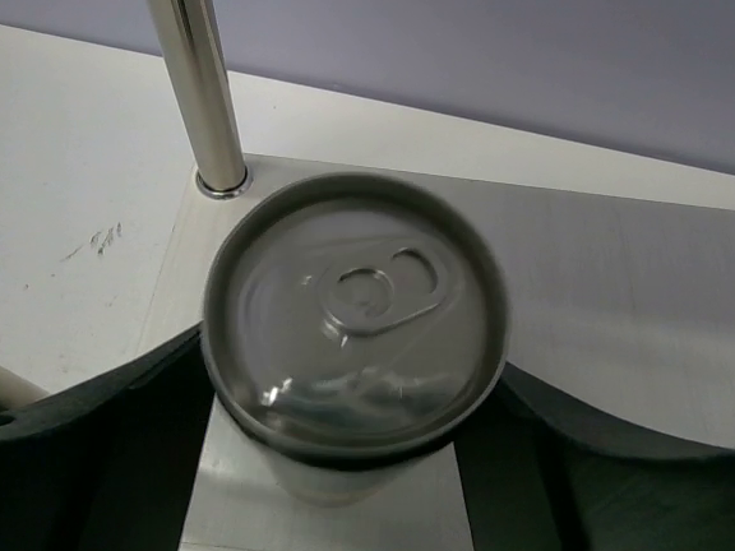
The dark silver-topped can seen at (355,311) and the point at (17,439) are 5.5 cm apart.
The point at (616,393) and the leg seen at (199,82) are 23.5 cm apart.
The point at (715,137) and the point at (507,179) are 15.5 cm apart.
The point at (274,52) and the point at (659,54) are 26.9 cm apart.
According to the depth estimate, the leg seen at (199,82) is 20.8 cm from the camera.
